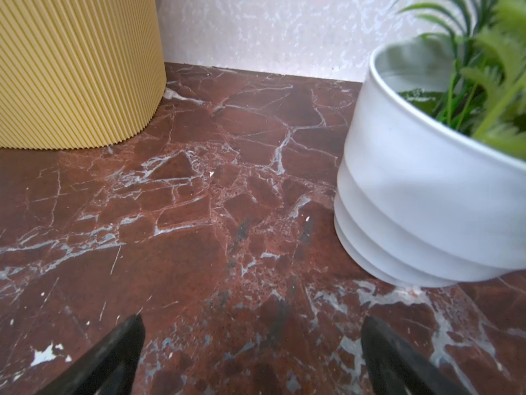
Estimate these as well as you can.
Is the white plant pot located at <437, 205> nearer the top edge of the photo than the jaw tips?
yes
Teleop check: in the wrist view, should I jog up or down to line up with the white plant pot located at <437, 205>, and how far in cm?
4.4 up
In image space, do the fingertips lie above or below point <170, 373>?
above
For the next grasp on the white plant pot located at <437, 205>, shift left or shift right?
right
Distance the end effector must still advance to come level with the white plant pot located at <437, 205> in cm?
1.8
